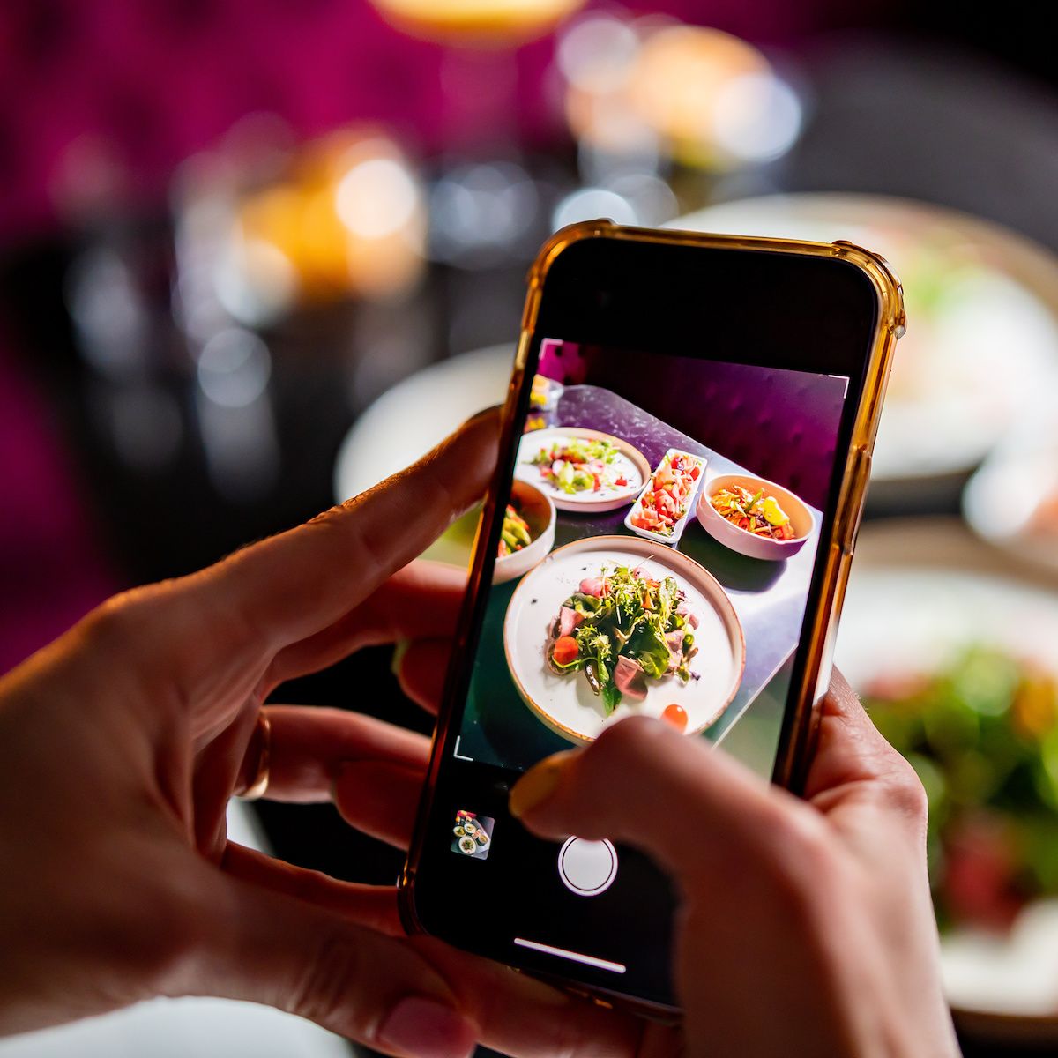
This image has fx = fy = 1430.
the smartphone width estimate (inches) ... 2.8
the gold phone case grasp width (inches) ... 2.9
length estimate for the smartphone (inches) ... 5.8
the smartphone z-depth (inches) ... 10.8
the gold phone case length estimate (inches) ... 6.0
